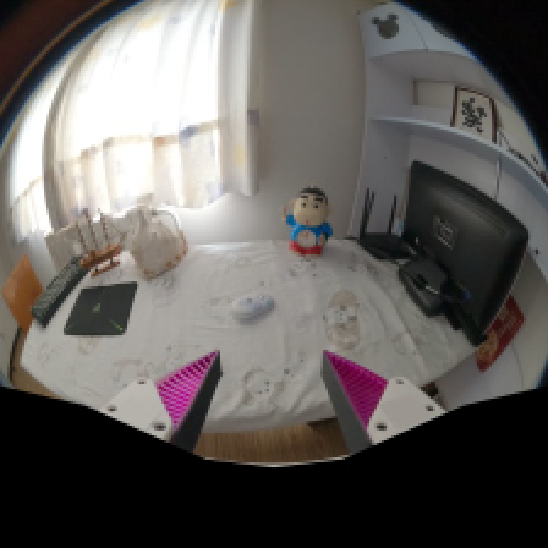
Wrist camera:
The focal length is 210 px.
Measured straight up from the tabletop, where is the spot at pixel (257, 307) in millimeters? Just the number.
17
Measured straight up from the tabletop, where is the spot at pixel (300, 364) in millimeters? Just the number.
0
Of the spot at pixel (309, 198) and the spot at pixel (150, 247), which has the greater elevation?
spot at pixel (309, 198)
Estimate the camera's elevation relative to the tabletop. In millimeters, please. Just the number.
383
